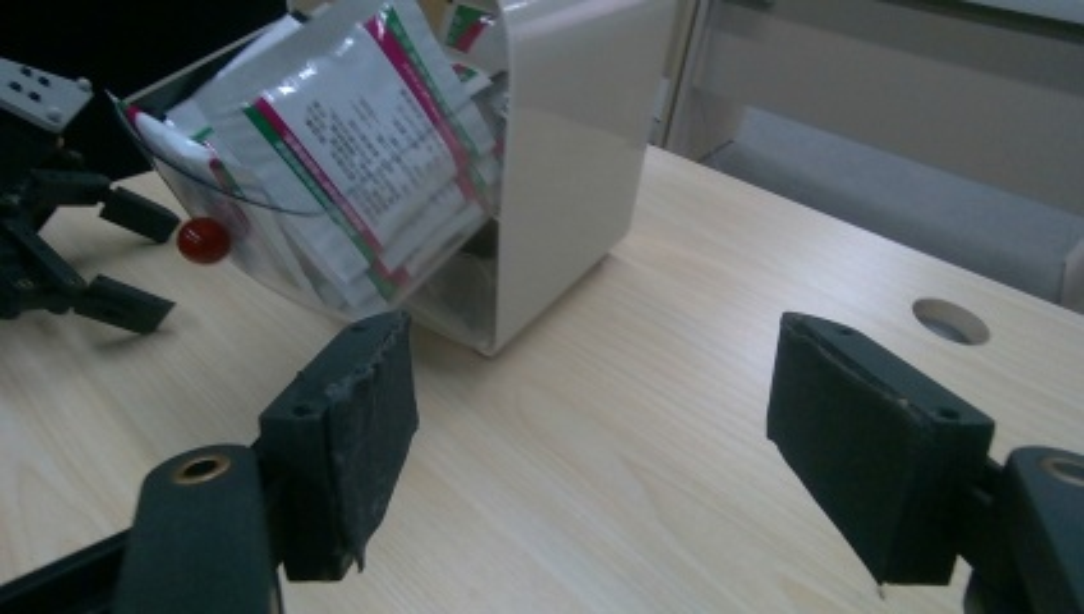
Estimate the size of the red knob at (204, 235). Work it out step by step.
Real size ≈ 1.6 cm
Edge pixels: (204, 218), (204, 264)
Apparent size = 264 - 218 = 46 px
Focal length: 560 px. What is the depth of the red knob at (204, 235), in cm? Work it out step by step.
Distance from the camera = focal length · real size / apparent size = 560 · 1.6 / 46 = 19.5 cm
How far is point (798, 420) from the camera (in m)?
0.091
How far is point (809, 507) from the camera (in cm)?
26.5
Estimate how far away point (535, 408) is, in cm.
29.7
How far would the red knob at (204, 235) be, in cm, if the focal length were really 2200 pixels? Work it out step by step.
Distance from the camera = focal length · real size / apparent size = 2200 · 1.6 / 46 = 76.5 cm
